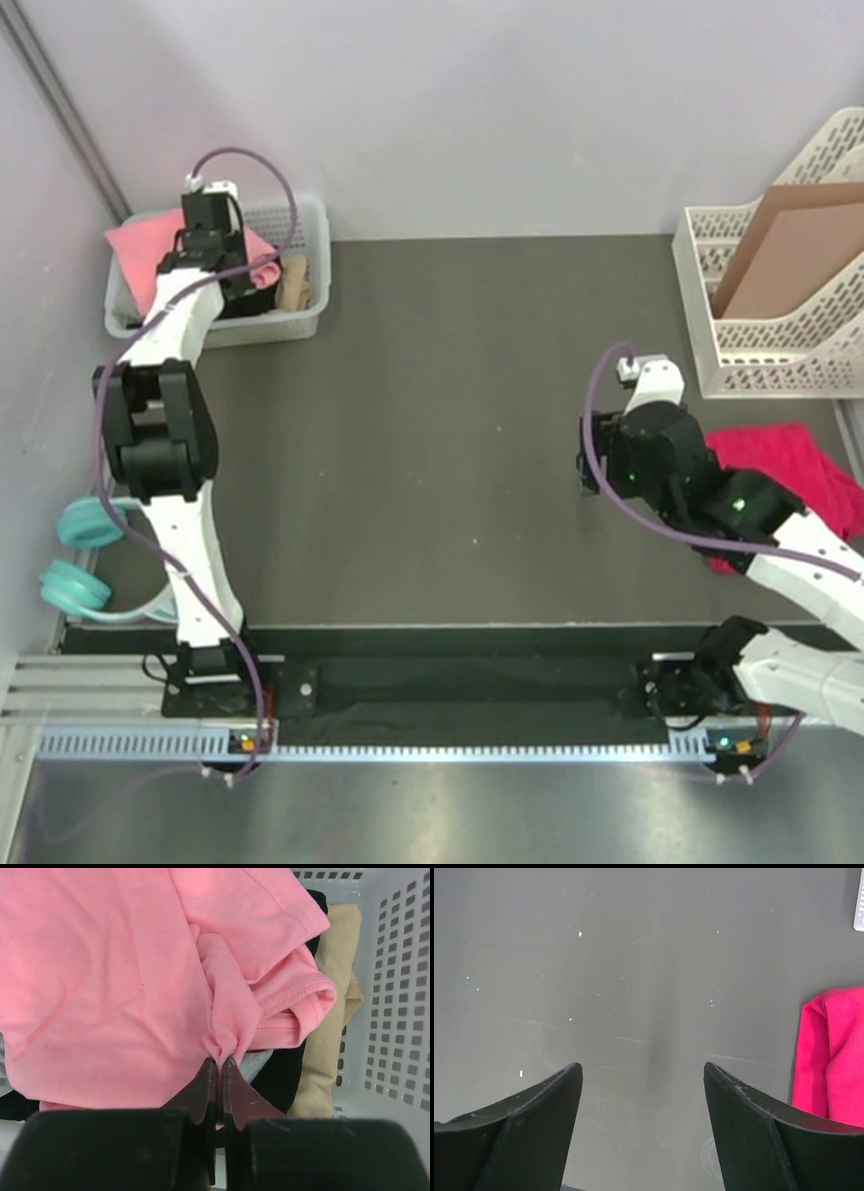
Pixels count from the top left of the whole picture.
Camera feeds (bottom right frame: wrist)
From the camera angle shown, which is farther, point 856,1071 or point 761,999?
point 761,999

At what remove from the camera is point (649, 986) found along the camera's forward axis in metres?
0.31

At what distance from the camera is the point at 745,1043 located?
0.983 feet

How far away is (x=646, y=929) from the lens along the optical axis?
1.045ft

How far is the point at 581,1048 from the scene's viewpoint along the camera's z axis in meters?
0.32

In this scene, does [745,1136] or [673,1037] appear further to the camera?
[673,1037]

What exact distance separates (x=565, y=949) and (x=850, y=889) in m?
0.34

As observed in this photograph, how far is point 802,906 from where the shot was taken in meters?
0.30

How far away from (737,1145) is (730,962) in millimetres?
252

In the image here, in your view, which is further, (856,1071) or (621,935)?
(621,935)

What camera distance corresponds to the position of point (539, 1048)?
1.048ft

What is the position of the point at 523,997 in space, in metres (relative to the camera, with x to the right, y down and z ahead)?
(-0.156, -0.042, 0.325)

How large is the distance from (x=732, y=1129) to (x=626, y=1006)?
0.758 feet

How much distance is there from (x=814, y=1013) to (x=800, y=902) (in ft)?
0.44

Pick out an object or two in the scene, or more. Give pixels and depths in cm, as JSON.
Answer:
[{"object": "magenta cloth", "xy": [834, 1049], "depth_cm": 26.0}]

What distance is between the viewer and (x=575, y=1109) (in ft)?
0.45

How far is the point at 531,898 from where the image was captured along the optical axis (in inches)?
13.16

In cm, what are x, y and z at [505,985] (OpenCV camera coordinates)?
(-18.0, -5.8, 32.9)
